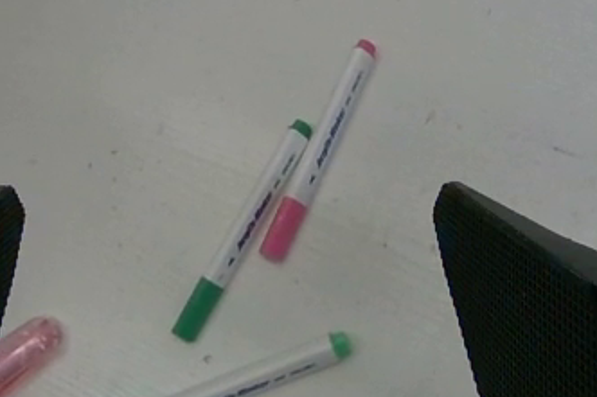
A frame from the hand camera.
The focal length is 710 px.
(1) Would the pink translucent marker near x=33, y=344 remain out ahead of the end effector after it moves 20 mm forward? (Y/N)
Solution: Y
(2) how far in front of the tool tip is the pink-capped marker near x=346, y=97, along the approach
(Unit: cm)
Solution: 15.2 cm
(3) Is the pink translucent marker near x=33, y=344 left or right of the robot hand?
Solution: left
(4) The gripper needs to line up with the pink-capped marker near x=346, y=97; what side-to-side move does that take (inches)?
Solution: right: 2.3 in
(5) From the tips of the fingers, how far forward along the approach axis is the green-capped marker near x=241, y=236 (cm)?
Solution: 9.0 cm
